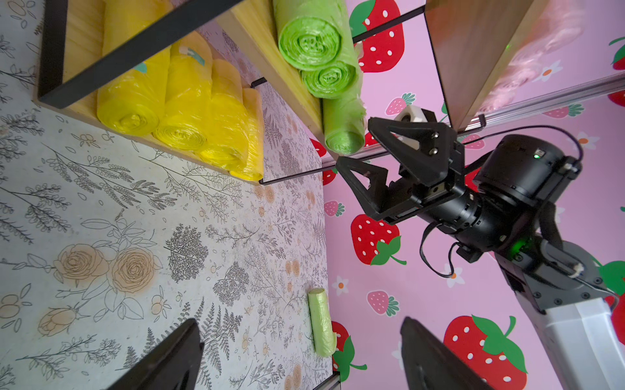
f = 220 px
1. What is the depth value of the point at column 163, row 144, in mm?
Its depth is about 246 millimeters.
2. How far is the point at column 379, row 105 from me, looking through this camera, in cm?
Roughly 72.2 centimeters from the viewpoint.
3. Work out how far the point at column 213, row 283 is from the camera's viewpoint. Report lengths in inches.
I'd estimate 11.4 inches.
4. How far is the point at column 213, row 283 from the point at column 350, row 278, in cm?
Around 55.6 centimeters, point to point.
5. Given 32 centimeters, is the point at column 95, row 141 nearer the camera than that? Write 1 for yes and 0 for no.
1
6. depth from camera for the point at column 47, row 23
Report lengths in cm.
Close to 17.3 centimeters.
